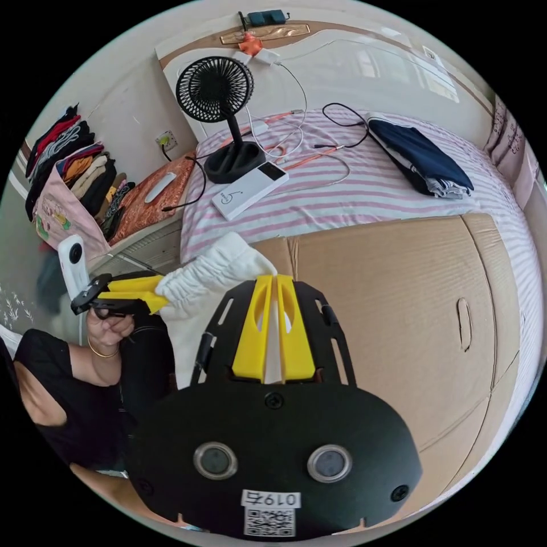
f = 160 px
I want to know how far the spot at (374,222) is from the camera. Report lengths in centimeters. 45.1 cm.
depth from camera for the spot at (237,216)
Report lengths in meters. 0.552 m.
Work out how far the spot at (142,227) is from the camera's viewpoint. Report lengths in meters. 0.823 m.
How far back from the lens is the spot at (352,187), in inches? 20.4 in.
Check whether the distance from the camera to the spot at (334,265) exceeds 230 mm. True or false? True.
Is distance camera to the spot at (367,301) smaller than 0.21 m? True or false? False.
